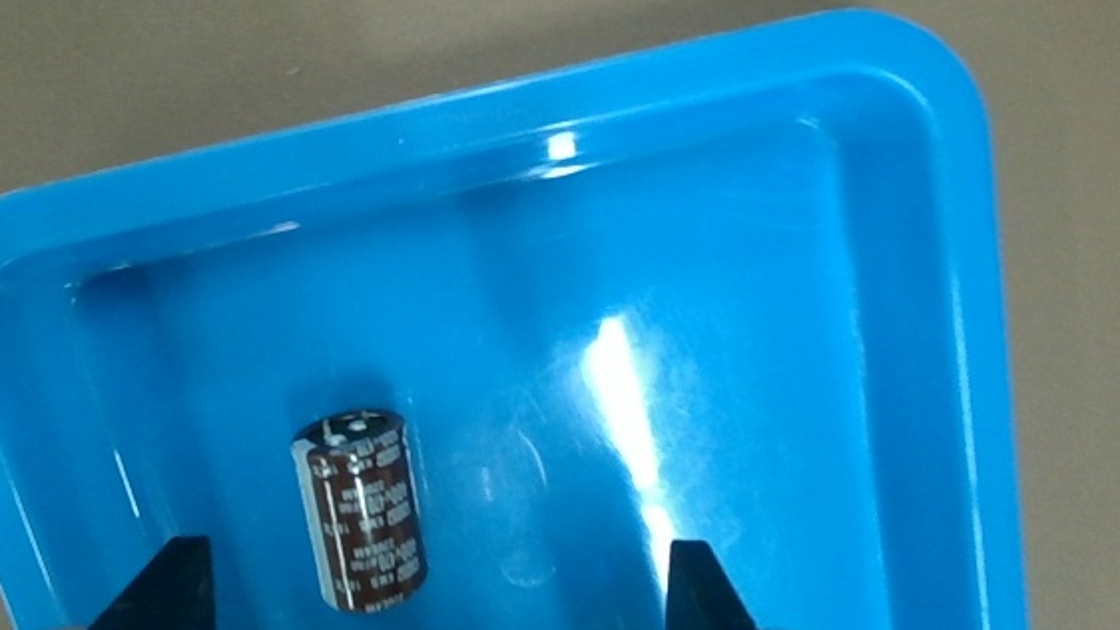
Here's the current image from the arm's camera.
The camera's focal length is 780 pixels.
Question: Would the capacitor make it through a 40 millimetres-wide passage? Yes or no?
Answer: yes

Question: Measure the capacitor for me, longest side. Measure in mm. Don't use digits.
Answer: fifty-two millimetres

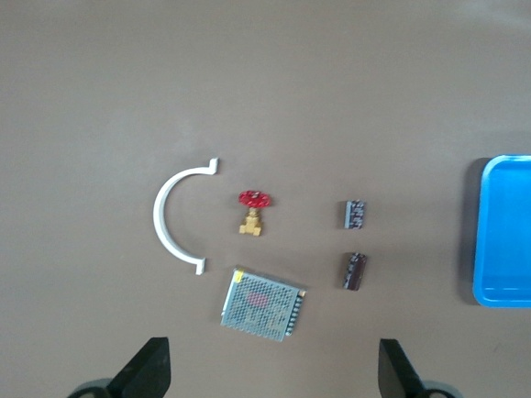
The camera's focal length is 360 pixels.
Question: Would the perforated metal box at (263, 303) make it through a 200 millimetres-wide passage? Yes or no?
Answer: yes

